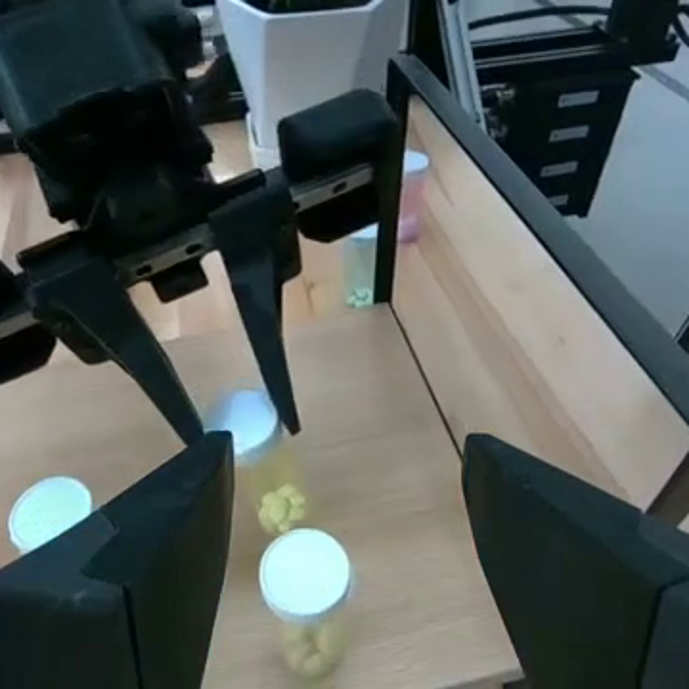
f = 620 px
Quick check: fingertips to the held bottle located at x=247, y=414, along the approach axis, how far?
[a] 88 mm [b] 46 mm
[a] 88 mm
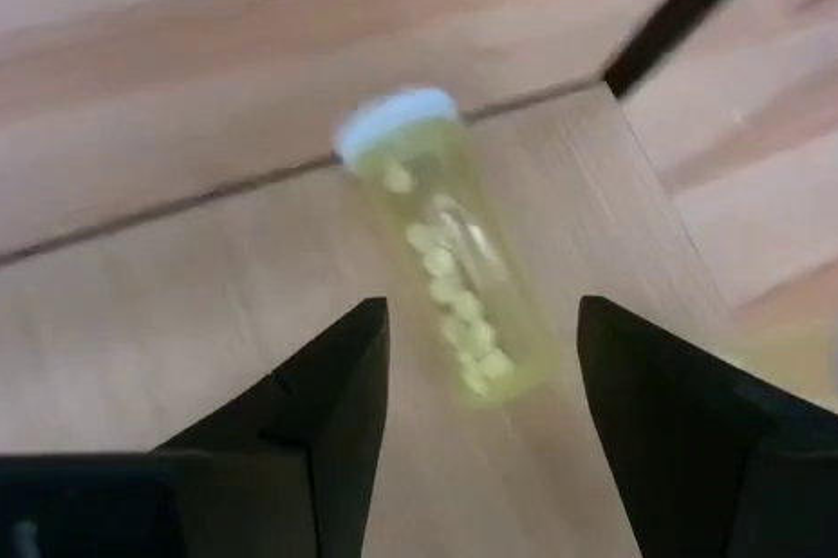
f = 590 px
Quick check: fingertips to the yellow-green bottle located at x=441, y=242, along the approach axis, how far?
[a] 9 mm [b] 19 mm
[b] 19 mm
